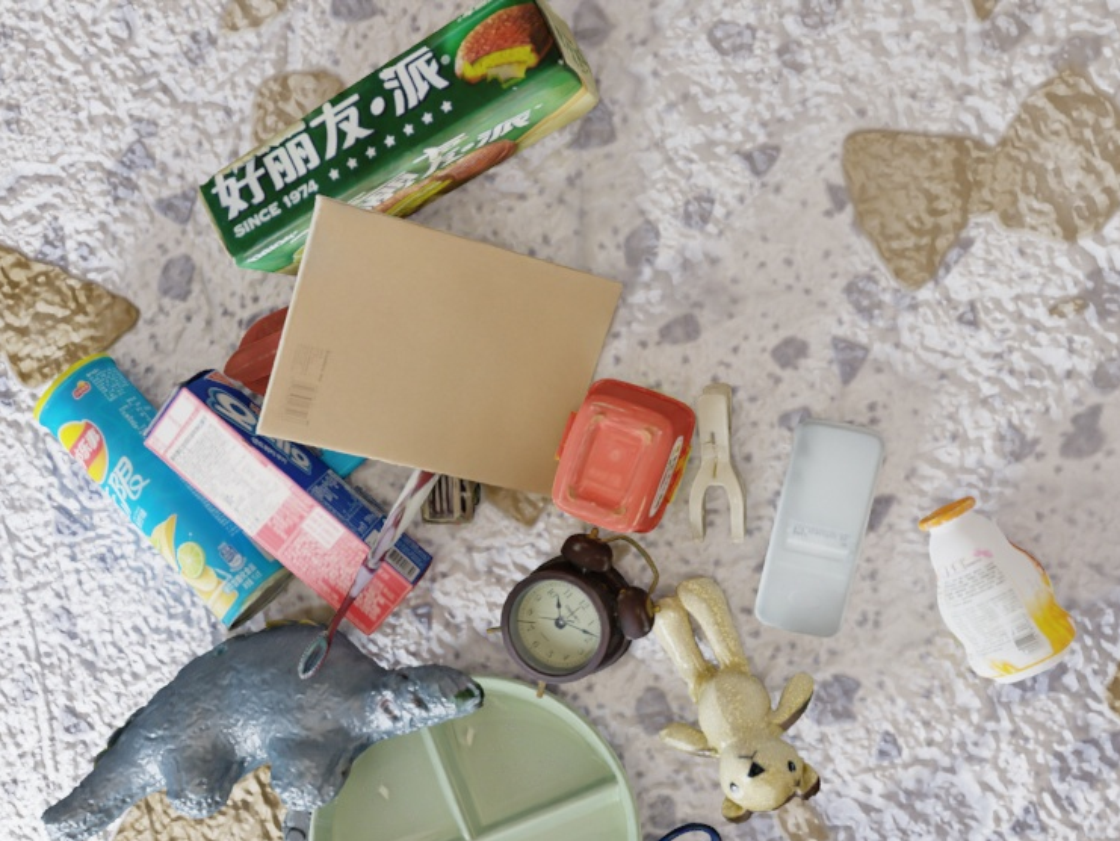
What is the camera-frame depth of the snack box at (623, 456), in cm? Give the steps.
Edges: (646, 388), (600, 528)
Real span parallel to the image plane ≈ 9.3 cm
Span in the image = √((646 − 600)² + (528 − 388)²) = 147 px
Focal length ≈ 1390 px
Distance = focal length × real span / span in the image = 1390 × 9.3 / 147 = 87.9 cm
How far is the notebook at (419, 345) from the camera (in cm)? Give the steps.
Edges: (287, 308), (585, 396)
Real span parallel to the image plane ≈ 19.7 cm
Span in the image = √((585 − 287)² + (396 − 308)²) = 311 px
Distance = focal length × real span / span in the image = 1390 × 19.7 / 311 = 88.0 cm
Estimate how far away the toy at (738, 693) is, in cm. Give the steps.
Edges: (713, 579), (729, 820)
Real span parallel to the image plane ≈ 15.5 cm
Span in the image = √((729 − 713)² + (820 − 579)²) = 242 px
Distance = focal length × real span / span in the image = 1390 × 15.5 / 242 = 89.0 cm
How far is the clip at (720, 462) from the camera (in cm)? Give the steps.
Edges: (731, 387), (731, 538)
Real span parallel to the image plane ≈ 9.6 cm
Span in the image = 538 − 387 = 151 px
Distance = focal length × real span / span in the image = 1390 × 9.6 / 151 = 88.4 cm
